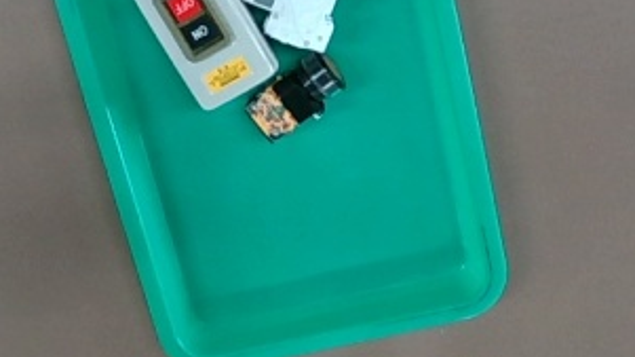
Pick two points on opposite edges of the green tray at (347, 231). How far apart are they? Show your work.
Real size: about 26.2 cm
Edges: (109, 169), (470, 82)
Size in the image = sqrt((470 - 109)^2 + (169 - 82)^2) = 371 px
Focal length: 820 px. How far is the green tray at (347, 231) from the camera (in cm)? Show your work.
Depth = focal length * real size / size in the image = 820 * 26.2 / 371 = 57.9 cm
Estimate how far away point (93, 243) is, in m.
0.63
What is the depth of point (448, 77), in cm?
57.6
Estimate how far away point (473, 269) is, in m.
0.61
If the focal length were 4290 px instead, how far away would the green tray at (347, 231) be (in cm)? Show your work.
Depth = focal length * real size / size in the image = 4290 * 26.2 / 371 = 303.0 cm
